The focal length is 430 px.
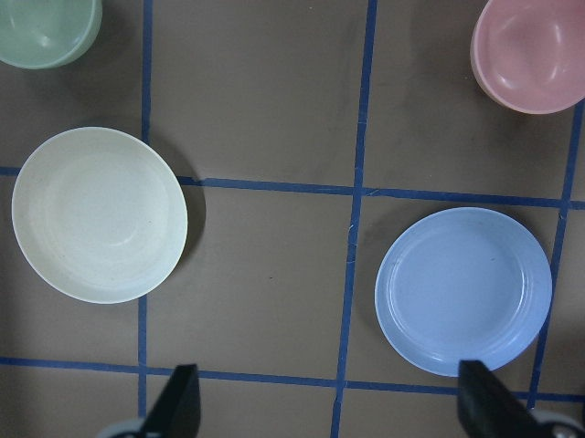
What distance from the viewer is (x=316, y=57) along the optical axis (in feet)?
1.547

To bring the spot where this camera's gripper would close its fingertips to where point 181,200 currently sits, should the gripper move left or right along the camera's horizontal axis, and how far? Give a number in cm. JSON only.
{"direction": "left", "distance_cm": 13.7}

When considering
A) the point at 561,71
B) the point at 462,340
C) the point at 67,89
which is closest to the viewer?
the point at 561,71

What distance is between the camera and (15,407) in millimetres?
544

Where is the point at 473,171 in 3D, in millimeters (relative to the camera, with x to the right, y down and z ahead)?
(204, -55, 487)

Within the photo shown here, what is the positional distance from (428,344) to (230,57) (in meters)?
0.408

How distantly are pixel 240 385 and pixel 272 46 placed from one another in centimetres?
40.7

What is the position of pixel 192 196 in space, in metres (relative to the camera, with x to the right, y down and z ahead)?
(-0.119, -0.026, 0.497)

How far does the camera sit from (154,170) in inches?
18.80

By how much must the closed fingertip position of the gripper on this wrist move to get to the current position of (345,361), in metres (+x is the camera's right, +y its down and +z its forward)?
(0.051, 0.119, 0.364)

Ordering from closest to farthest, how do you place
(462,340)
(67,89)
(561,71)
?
(561,71) → (67,89) → (462,340)

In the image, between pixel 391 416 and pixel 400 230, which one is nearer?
pixel 400 230

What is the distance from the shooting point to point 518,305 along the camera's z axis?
0.504m

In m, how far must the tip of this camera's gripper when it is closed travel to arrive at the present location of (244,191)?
0.353

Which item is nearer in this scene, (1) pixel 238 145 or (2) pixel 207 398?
(1) pixel 238 145

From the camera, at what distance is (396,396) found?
0.530 meters

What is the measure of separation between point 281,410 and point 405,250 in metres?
0.254

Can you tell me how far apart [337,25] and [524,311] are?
1.295ft

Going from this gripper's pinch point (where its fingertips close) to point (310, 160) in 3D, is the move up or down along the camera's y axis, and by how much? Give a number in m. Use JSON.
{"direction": "up", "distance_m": 0.125}

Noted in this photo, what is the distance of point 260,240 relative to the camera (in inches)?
19.81

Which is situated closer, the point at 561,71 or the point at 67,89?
the point at 561,71

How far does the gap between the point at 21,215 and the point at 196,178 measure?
20.2 centimetres

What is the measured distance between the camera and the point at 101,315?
1.714 ft

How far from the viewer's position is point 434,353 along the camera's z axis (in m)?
0.514

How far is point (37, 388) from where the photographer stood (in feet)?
1.769

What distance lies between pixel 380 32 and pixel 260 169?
200mm

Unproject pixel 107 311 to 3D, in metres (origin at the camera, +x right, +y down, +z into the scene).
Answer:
(-0.229, 0.114, 0.522)
